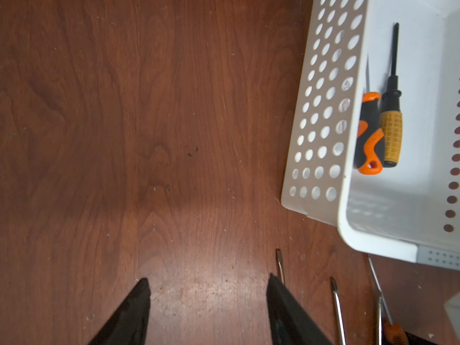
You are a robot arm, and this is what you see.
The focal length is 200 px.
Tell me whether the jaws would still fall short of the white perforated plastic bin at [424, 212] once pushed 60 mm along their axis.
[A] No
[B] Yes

[B]

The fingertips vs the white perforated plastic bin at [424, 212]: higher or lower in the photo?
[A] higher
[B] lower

[B]

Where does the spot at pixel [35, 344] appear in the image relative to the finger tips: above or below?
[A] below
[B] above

[A]

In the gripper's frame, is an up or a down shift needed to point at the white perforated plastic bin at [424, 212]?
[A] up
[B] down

[B]

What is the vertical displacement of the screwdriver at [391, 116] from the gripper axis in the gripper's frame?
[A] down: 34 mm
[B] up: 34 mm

[B]

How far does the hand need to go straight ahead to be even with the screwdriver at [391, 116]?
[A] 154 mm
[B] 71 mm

[A]

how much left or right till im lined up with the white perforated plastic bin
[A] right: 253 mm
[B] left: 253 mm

[A]

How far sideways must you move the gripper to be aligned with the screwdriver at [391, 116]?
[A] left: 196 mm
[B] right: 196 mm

[B]

